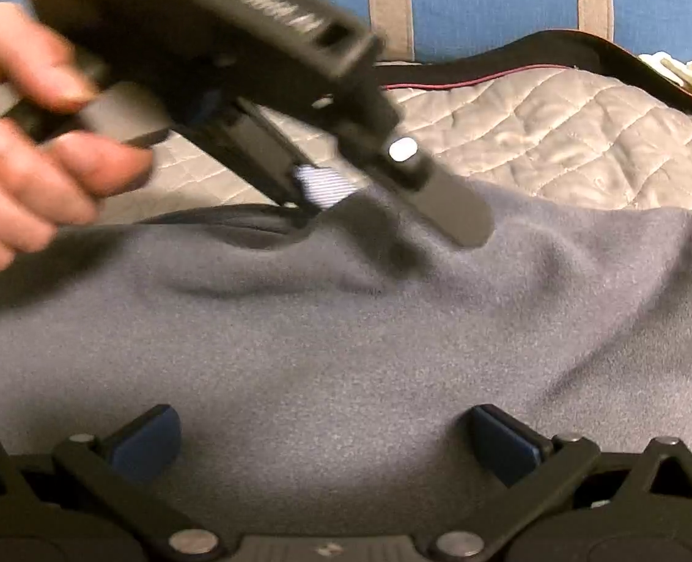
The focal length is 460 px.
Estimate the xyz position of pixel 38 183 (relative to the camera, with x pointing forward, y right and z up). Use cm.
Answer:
(12.0, -9.9, 3.3)

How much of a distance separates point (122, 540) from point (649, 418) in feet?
0.53

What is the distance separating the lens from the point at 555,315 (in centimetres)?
15.1

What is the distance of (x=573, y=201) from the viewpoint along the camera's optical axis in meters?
0.24

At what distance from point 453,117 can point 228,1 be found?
296 mm

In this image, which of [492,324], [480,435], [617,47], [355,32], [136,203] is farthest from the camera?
[617,47]

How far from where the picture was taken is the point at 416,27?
418 mm

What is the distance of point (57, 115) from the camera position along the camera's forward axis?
121mm

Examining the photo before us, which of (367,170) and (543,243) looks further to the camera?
(543,243)

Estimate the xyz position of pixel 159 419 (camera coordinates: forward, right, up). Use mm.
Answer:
(107, -48, -36)

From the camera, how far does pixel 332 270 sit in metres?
0.17

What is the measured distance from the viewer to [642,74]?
0.35 meters

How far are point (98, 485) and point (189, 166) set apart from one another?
0.30m

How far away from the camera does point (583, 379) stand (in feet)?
0.47

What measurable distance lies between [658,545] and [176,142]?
396 mm

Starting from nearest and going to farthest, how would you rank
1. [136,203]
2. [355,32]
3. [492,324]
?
[355,32], [492,324], [136,203]

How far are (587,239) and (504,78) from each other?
0.877 ft

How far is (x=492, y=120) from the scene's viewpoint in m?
0.34

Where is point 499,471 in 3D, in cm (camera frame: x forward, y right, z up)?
(10.8, 4.1, -5.0)

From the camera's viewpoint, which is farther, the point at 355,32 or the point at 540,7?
the point at 540,7

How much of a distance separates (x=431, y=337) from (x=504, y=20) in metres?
0.40

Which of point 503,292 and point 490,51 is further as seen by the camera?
point 490,51

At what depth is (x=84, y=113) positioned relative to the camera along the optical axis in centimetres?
12.1
